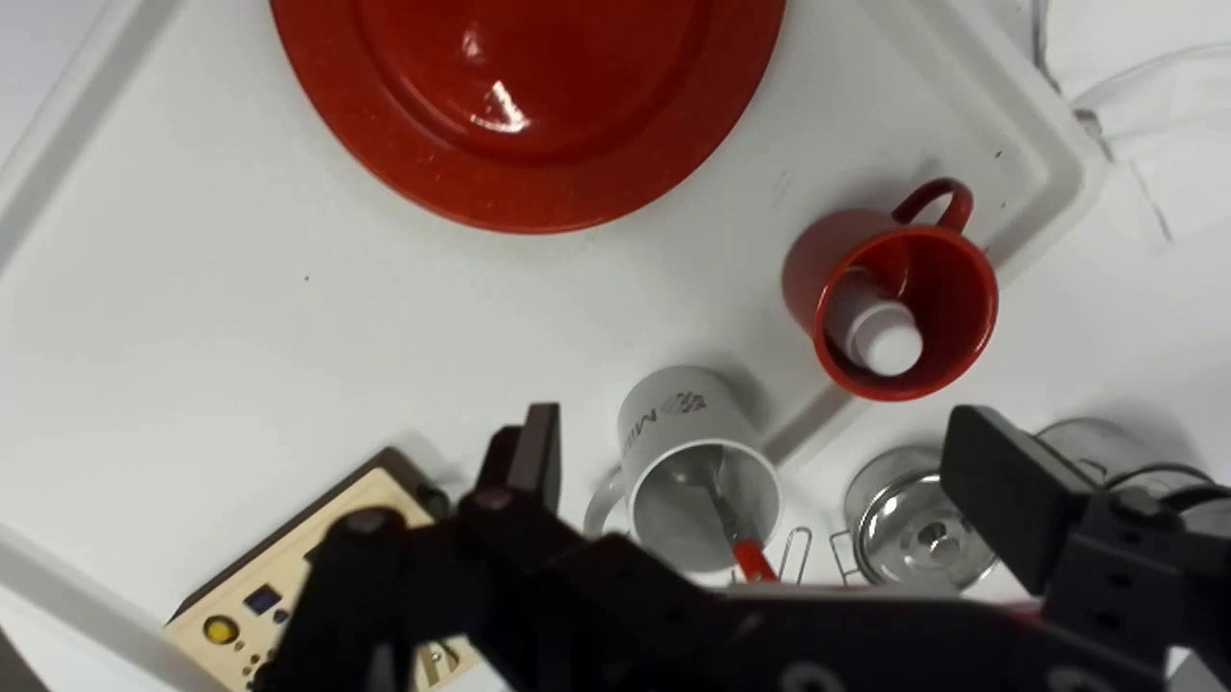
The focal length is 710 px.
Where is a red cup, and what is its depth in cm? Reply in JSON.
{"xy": [929, 267], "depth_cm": 38.8}
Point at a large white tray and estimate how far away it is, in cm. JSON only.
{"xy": [263, 325], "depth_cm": 42.4}
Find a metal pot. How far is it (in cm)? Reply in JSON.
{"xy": [916, 544], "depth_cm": 44.2}
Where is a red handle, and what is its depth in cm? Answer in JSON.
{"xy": [942, 185], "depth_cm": 37.1}
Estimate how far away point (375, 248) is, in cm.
41.1
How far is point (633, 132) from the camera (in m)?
0.38
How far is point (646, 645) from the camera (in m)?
0.08
